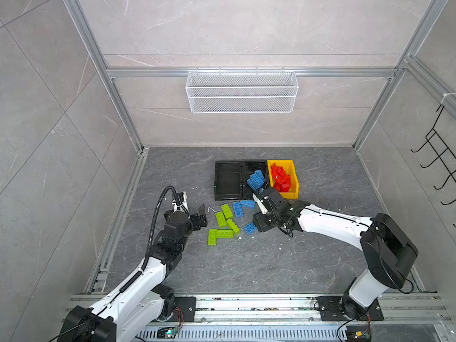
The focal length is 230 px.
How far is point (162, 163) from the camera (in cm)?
115.8
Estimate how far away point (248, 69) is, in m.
0.914
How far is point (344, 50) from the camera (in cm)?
89.5
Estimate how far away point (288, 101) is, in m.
1.002
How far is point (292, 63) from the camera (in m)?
0.925
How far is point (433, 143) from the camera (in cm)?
79.7
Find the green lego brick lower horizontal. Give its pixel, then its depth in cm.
(220, 233), 91.4 cm
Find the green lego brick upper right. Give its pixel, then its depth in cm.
(227, 212), 95.9 cm
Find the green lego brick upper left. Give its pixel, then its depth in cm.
(222, 222), 93.5 cm
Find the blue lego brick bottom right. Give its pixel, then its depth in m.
(258, 173), 1.085 m
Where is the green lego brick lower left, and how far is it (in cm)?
(212, 233), 92.0 cm
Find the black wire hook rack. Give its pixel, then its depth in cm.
(440, 151), 76.7 cm
